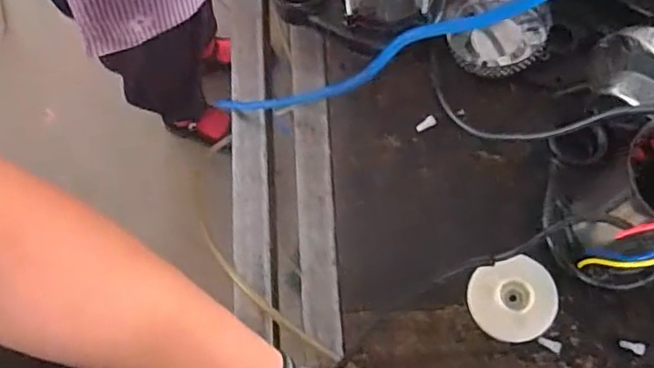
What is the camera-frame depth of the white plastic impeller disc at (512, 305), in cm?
59.0
